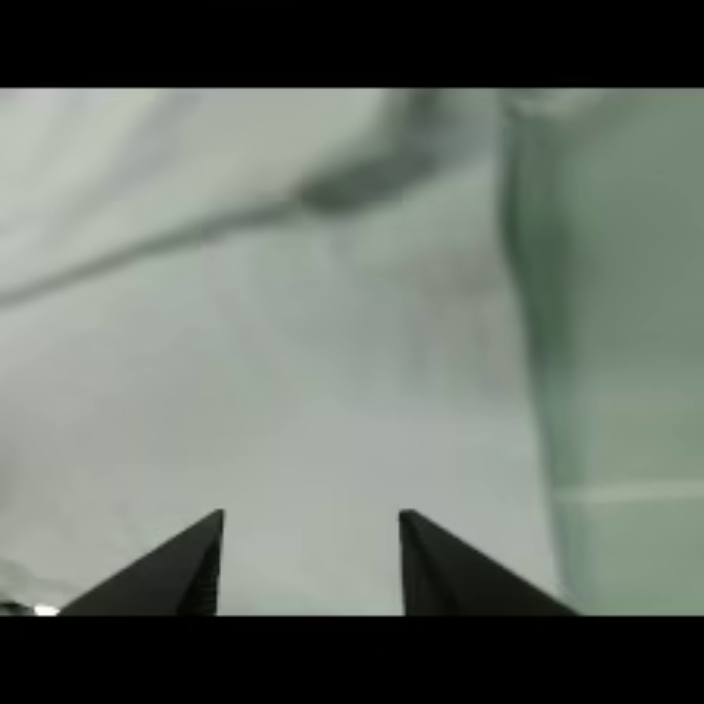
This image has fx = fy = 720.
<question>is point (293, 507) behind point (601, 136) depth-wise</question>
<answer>yes</answer>
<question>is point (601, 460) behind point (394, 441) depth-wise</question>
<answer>no</answer>
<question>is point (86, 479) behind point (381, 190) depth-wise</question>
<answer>yes</answer>
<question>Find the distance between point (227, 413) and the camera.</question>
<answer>0.307m</answer>
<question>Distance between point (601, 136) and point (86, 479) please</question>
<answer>0.319m</answer>
